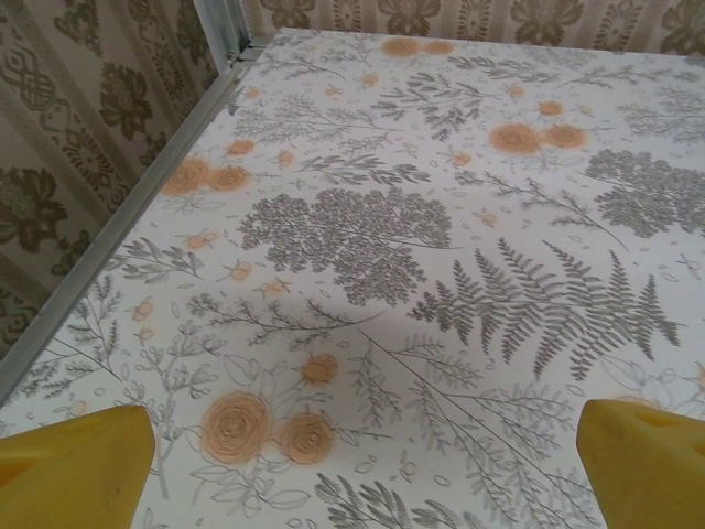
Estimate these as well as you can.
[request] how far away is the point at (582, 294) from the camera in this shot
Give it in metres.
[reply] Maybe 0.270 metres.
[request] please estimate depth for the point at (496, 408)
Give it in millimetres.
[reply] It's 234 millimetres away.
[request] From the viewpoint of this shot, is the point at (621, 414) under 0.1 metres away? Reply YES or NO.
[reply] YES
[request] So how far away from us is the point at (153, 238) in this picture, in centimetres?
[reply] It's roughly 32.5 centimetres from the lens.
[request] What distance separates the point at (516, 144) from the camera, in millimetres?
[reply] 355 millimetres from the camera.
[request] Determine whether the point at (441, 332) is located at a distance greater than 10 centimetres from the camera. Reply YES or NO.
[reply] YES
